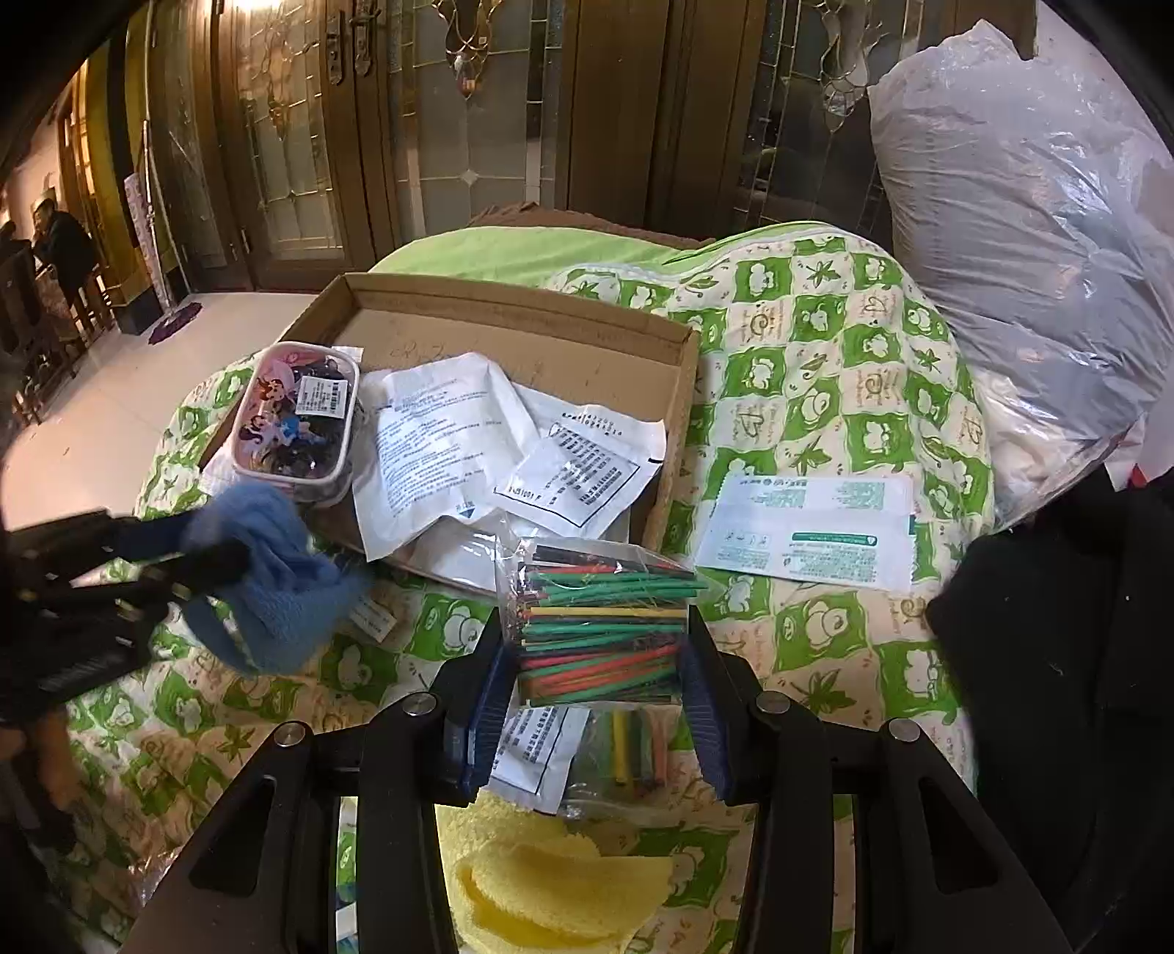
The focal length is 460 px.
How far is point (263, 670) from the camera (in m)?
0.15
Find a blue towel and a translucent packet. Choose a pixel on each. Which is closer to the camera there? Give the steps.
Blue towel: pixel (291, 597), depth ≈ 16.1 cm
Translucent packet: pixel (593, 614), depth ≈ 11.0 cm
Depths: 11.0 < 16.1
Closer: translucent packet
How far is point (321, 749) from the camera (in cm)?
6.6
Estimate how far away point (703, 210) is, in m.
0.85
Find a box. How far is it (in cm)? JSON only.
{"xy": [577, 349], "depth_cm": 32.3}
